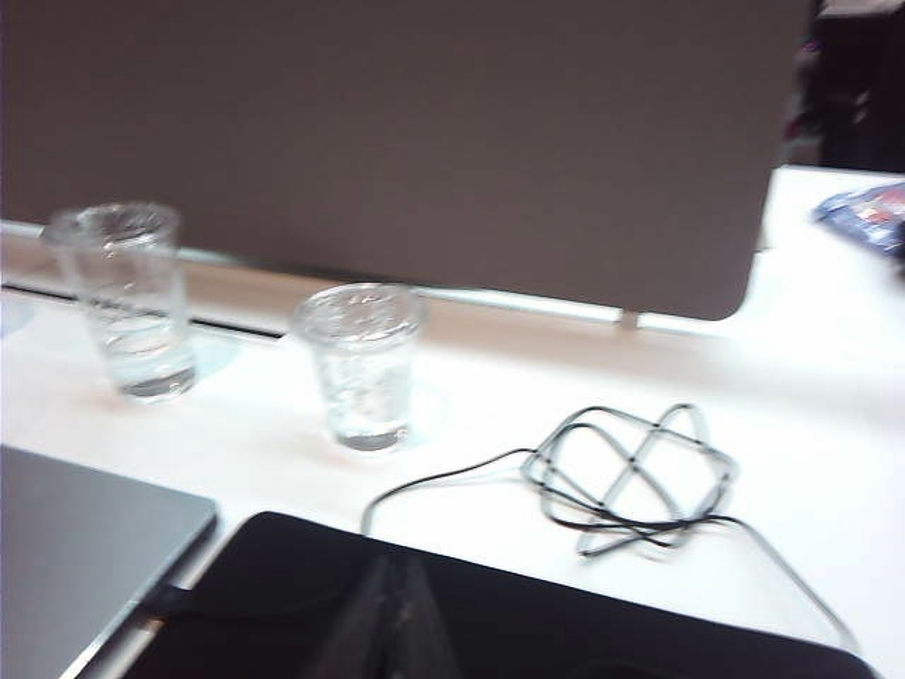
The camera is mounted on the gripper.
For alignment with the cup near column 115, row 251, is a left correction of the hand required? Yes.
Align with the laptop near column 89, row 536: left or right? left
